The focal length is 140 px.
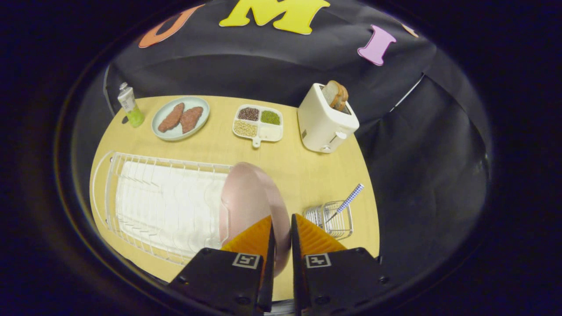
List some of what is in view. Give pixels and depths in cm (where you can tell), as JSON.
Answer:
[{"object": "small square black-and-white marker", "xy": [246, 260], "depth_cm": 6.0}, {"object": "blocky black housing", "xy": [219, 281]}]

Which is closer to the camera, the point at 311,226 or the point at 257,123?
the point at 311,226

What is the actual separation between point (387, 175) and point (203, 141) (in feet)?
3.060

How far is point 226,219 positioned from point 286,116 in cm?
47.6

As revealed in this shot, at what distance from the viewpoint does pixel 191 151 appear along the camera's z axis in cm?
32.3

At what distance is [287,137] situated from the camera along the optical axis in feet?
1.586

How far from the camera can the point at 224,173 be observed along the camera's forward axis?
326 millimetres

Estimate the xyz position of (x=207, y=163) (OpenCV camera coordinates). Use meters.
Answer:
(-0.200, 0.005, 0.326)

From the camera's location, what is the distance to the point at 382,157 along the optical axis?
0.740m

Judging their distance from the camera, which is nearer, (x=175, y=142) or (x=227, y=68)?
(x=175, y=142)

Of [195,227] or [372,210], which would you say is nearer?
[195,227]

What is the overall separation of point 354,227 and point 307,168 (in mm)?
277

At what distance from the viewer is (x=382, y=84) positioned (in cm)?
49.3

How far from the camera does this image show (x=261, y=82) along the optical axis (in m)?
0.509

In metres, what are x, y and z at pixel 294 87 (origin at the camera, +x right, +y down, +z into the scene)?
(0.042, -0.380, 0.552)

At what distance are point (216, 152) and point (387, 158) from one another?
888 mm

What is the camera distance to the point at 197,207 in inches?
10.24

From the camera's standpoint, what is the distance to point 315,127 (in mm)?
391
